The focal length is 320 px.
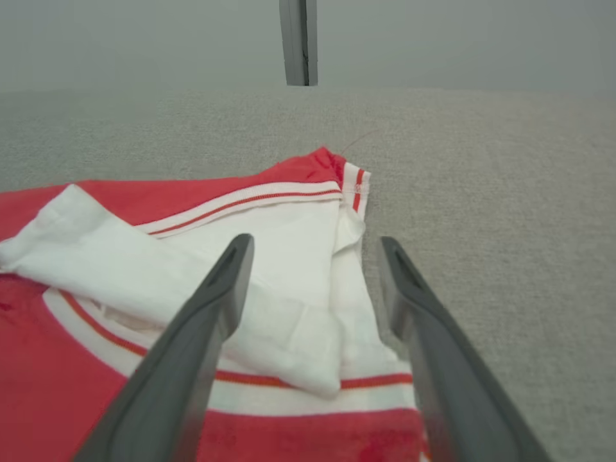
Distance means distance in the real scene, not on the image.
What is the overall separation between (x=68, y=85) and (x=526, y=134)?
902 millimetres

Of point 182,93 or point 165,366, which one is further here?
point 182,93

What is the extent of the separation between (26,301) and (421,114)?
0.296m

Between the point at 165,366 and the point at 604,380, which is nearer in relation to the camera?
the point at 165,366

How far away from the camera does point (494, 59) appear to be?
0.534 m

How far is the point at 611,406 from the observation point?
11.1 centimetres

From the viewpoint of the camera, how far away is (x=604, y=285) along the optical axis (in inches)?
5.69

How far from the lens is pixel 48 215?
5.14 inches

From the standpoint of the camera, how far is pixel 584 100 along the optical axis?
285 millimetres

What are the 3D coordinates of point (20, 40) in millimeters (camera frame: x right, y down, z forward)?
(-618, -409, 653)

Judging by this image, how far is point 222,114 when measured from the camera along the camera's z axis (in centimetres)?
28.8

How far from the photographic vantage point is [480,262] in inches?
6.14

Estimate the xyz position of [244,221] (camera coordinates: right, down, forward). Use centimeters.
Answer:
(-3.3, -0.5, 16.5)

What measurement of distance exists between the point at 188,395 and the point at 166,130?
255 mm

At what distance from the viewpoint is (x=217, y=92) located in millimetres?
332

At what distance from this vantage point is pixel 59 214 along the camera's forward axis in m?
0.131

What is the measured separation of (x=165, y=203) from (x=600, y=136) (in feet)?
1.078

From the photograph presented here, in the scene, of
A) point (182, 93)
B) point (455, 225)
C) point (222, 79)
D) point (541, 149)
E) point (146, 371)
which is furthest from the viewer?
point (222, 79)

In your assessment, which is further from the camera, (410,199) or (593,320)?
(410,199)

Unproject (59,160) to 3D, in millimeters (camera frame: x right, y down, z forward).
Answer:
(-191, -54, 243)

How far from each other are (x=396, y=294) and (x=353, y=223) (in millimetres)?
84

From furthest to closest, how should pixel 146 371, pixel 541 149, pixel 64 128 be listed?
pixel 64 128 → pixel 541 149 → pixel 146 371

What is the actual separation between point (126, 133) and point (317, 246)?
21.6cm
